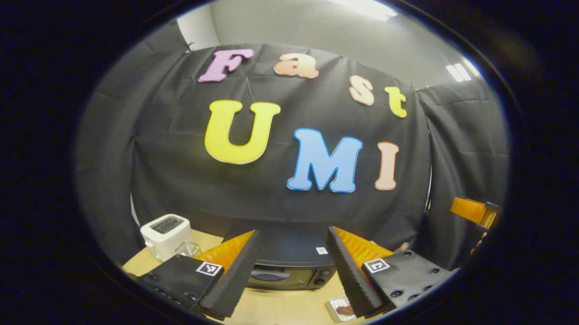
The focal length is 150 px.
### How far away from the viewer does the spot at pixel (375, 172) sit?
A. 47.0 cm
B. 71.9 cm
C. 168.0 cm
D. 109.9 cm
B. 71.9 cm

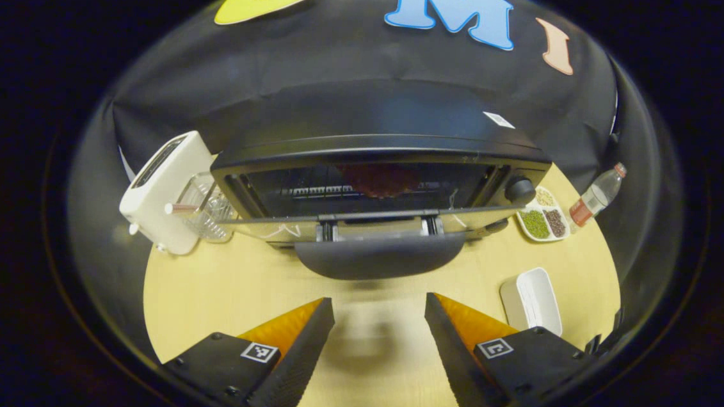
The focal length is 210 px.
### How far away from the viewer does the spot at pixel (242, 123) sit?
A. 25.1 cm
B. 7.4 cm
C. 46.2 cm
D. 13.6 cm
C. 46.2 cm

